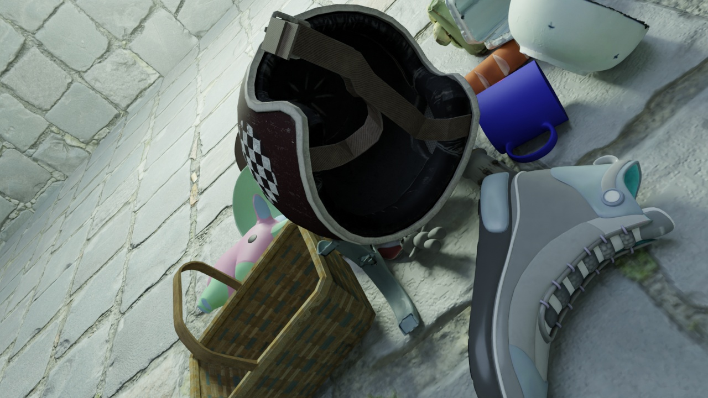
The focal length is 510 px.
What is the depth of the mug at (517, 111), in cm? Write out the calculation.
Opposite edges: (497, 82), (544, 156)
True size ≈ 10.3 cm
Size in the image = √((544 − 497)² + (156 − 82)²) = 88 px
Depth = focal length × true size ÷ size in the image = 510 × 10.3 ÷ 88 = 59.7 cm
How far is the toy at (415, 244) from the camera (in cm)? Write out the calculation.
Opposite edges: (378, 251), (446, 233)
True size ≈ 8.7 cm
Size in the image = √((446 − 378)² + (251 − 233)²) = 70 px
Depth = focal length × true size ÷ size in the image = 510 × 8.7 ÷ 70 = 63.4 cm
